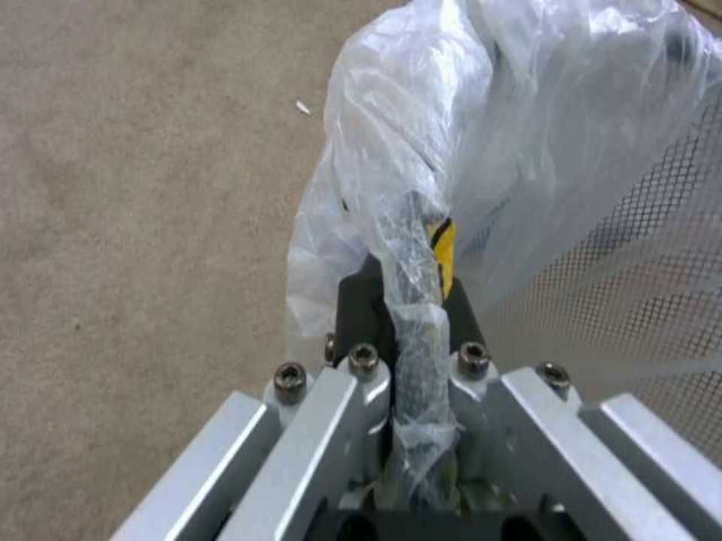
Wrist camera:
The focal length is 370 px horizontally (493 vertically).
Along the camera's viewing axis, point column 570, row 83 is 0.139 meters out.
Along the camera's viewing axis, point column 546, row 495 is 0.072 meters out.
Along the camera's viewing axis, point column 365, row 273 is 0.122 meters out.
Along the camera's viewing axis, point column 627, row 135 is 0.158 meters out.
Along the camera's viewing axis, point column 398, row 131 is 0.103 meters out.
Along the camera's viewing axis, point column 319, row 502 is 0.070 meters out.
